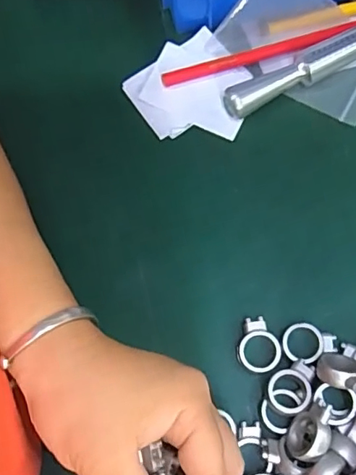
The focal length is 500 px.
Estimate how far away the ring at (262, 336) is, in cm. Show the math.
Opposite edges: (259, 317), (259, 374)
True span ≈ 3.5 cm
Apparent span = 374 - 317 = 57 px
Distance = focal length * true span / apparent span = 500 * 3.5 / 57 = 30.7 cm
